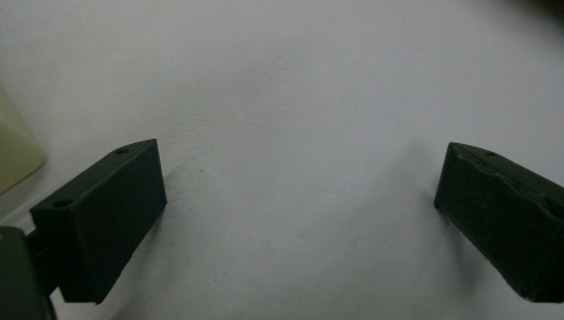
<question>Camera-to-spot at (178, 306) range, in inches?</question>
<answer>3.3 inches.</answer>
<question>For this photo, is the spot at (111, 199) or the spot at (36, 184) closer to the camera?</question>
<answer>The spot at (111, 199).</answer>
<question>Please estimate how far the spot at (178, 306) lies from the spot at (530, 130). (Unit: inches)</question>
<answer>5.6 inches.</answer>
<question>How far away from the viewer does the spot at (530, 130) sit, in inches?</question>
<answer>4.5 inches.</answer>
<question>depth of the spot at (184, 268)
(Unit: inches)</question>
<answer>3.5 inches.</answer>
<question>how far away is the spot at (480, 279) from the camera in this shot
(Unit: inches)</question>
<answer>3.5 inches.</answer>
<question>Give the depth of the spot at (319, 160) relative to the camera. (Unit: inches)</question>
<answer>4.1 inches.</answer>
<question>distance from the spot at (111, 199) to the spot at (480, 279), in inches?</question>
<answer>4.2 inches.</answer>
